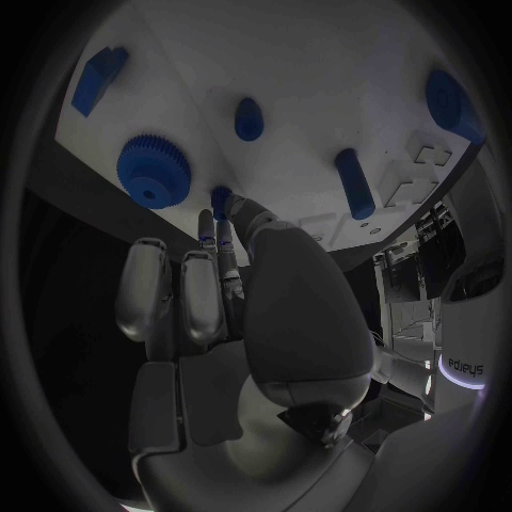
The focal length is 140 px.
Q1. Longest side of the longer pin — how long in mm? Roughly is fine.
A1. 40 millimeters.

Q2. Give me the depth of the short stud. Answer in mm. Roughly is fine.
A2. 50 millimeters.

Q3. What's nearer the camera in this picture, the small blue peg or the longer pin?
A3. The longer pin.

